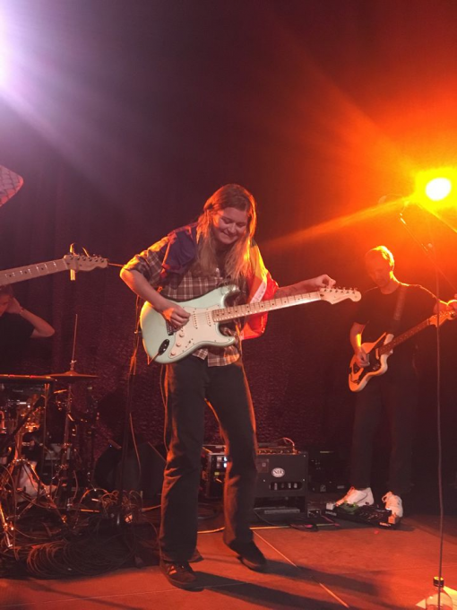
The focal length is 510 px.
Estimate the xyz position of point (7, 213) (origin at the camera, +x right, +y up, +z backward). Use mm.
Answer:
(-1842, 766, -4238)

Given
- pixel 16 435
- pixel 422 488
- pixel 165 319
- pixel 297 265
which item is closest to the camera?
pixel 165 319

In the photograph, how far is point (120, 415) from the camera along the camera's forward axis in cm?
437

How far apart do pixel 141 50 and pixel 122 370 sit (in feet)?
9.25

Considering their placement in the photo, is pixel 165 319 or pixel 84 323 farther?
pixel 84 323

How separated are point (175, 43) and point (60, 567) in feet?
13.6

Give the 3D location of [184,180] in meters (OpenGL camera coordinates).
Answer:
(-0.42, 1.18, -4.83)

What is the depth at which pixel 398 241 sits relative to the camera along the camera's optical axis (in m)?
5.39

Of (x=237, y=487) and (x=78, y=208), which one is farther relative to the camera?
(x=78, y=208)

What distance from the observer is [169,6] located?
4.21 meters

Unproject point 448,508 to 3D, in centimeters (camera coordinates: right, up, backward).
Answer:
(176, -162, -407)

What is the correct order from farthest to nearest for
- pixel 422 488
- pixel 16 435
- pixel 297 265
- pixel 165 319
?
pixel 297 265, pixel 422 488, pixel 16 435, pixel 165 319

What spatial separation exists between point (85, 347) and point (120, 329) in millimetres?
335

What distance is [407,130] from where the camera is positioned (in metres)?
5.20

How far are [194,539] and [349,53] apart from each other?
14.3 ft

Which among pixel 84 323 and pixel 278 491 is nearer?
pixel 278 491

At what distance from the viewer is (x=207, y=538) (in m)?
3.10

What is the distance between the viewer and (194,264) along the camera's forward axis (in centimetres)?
265

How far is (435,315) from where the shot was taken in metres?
3.98

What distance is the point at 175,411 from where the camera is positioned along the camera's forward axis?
2.47 meters

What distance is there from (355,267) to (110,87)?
298cm

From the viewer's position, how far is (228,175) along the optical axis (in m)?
5.00

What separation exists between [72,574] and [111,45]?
13.3 ft
